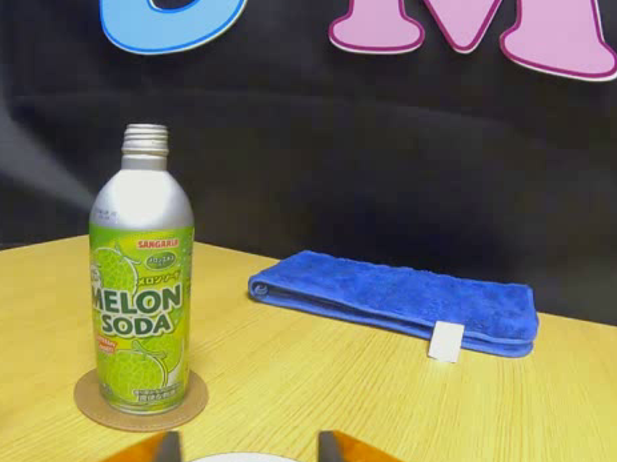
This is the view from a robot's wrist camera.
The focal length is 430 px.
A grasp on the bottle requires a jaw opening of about 5.9 cm.
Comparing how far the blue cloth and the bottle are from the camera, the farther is the blue cloth.
